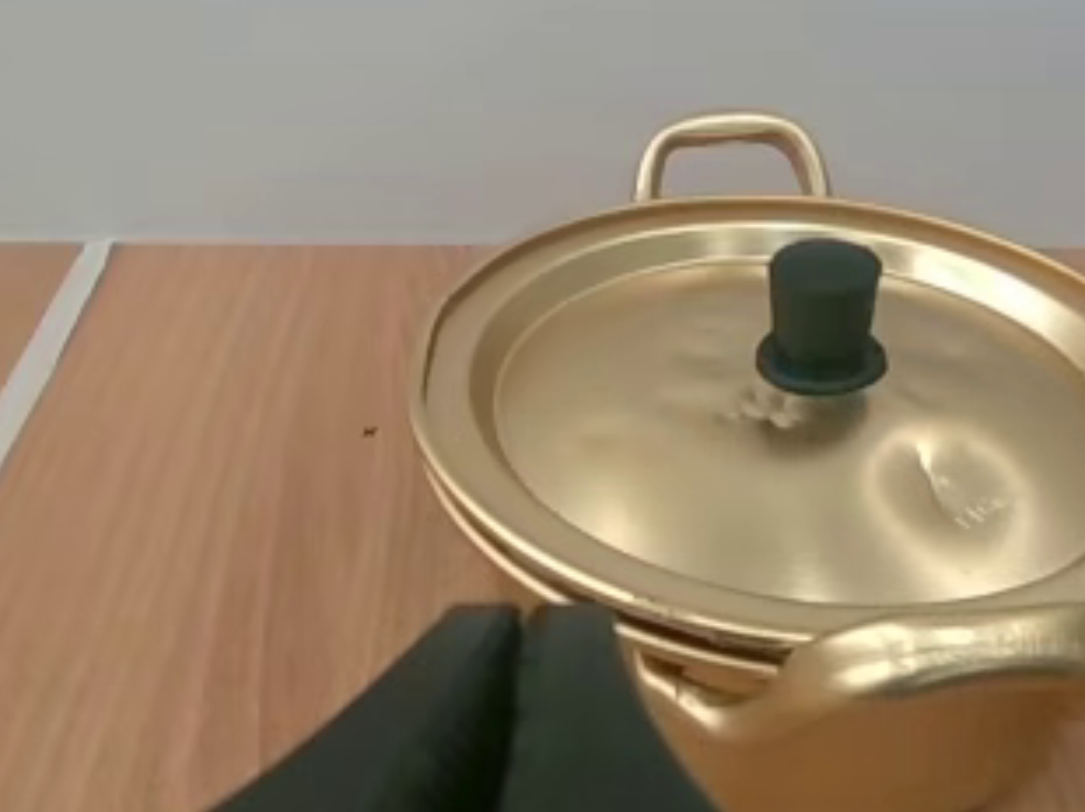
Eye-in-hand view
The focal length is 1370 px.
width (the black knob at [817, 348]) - 2 cm
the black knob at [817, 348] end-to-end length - 3 cm
